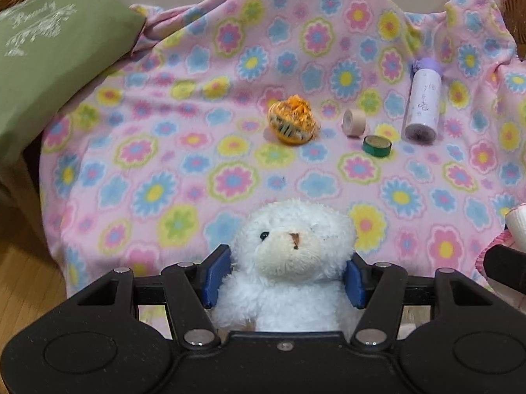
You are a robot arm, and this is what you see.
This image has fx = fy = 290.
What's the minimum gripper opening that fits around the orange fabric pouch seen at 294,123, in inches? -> roughly 2.9 inches
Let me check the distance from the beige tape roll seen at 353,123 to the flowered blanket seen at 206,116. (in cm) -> roughly 26.0 centimetres
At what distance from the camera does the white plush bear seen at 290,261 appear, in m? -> roughly 0.113 metres
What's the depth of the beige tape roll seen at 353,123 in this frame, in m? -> roughly 0.477 metres
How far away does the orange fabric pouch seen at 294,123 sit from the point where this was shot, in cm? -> roughly 44.4 centimetres
